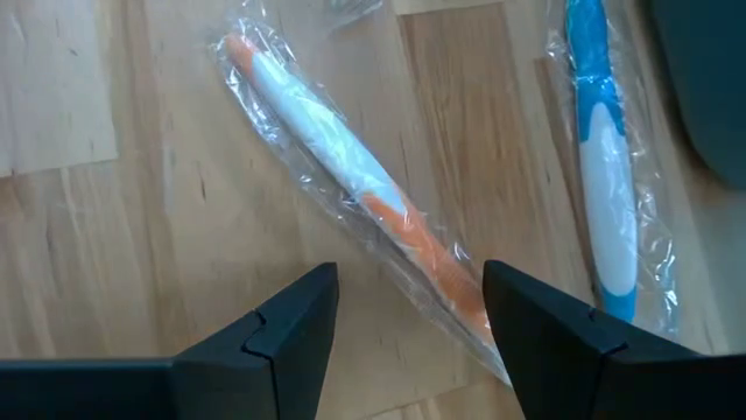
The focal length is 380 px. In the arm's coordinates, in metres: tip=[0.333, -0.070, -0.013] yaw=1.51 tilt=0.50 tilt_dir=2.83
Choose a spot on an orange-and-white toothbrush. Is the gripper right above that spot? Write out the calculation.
Orange-and-white toothbrush: at (373, 210)
Spot straight below the gripper: (417, 275)
Error right in the picture ~ -0.013 m
Error up in the picture ~ 0.017 m
Picture right, in the arm's axes = (cos(yaw), sin(yaw)) = (cos(1.51), sin(1.51)) = (0.061, 0.998)
Picture up, in the arm's axes = (-sin(yaw), cos(yaw)) = (-0.998, 0.061)
Move = error right * picture right + error up * picture up = -0.013 * (0.061, 0.998) + 0.017 * (-0.998, 0.061) = (-0.018, -0.012) m
New position = tip + move = (0.333, -0.070) + (-0.018, -0.012) = (0.315, -0.082) m
Distance to move = sqrt((-0.018)**2 + (-0.012)**2) = 0.022 m
Lined up (within 0.02 m)? 0.022 >= 0.02, so no
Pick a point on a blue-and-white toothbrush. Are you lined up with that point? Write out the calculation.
Blue-and-white toothbrush: at (606, 187)
Spot straight below the gripper: (417, 275)
Error right in the picture ~ 0.058 m
Error up in the picture ~ 0.026 m
Picture right, in the arm's axes = (cos(yaw), sin(yaw)) = (cos(1.51), sin(1.51)) = (0.061, 0.998)
Picture up, in the arm's axes = (-sin(yaw), cos(yaw)) = (-0.998, 0.061)
Move = error right * picture right + error up * picture up = 0.058 * (0.061, 0.998) + 0.026 * (-0.998, 0.061) = (-0.022, 0.059) m
New position = tip + move = (0.333, -0.070) + (-0.022, 0.059) = (0.311, -0.011) m
Distance to move = sqrt((-0.022)**2 + 0.059**2) = 0.063 m
Lined up (within 0.02 m)? 0.063 >= 0.02, so no
